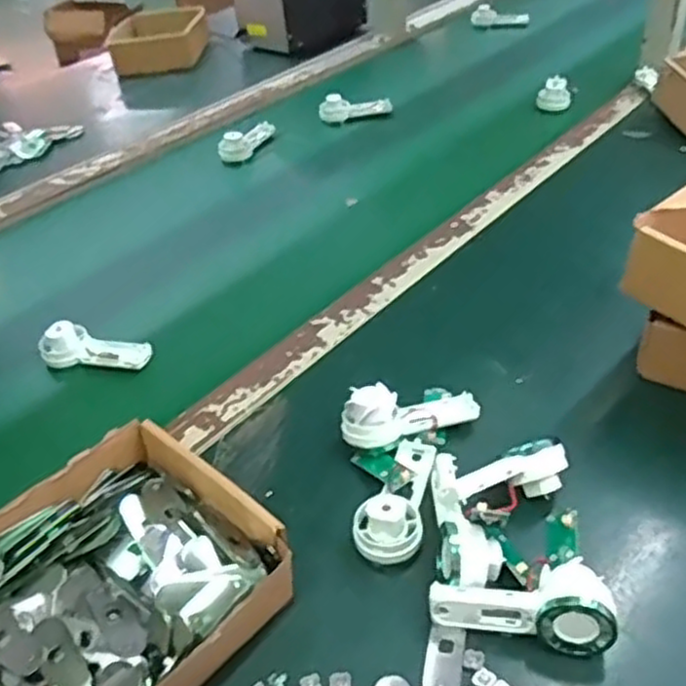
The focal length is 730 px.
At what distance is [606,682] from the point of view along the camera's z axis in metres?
0.37

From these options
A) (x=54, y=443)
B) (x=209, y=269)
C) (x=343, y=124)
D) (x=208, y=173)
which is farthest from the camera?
(x=343, y=124)

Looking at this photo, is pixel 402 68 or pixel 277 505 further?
pixel 402 68

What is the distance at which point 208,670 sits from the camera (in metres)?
0.35

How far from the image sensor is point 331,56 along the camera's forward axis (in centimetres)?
110.7

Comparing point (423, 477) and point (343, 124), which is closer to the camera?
point (423, 477)

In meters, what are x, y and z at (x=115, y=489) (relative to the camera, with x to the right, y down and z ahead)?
(-0.136, 0.088, 0.435)

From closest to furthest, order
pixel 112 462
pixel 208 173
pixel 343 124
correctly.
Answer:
pixel 112 462
pixel 208 173
pixel 343 124

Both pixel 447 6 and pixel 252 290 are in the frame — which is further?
pixel 447 6

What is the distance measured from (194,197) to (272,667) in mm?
566

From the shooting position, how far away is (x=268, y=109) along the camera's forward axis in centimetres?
96.9

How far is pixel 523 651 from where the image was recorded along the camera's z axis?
380 millimetres

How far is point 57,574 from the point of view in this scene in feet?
1.35

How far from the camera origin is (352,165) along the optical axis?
0.94 meters

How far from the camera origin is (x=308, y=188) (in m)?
0.91

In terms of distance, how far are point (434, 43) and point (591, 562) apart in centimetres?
99.9

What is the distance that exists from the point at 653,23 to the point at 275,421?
711 millimetres

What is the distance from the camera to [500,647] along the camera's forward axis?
382 millimetres

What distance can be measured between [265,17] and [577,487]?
916 millimetres

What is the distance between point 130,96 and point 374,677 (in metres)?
0.96

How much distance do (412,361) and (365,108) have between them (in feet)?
1.62

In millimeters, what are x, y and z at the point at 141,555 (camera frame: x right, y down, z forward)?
(-114, 121, 412)

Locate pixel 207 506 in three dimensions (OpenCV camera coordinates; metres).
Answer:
(-0.080, 0.096, 0.429)
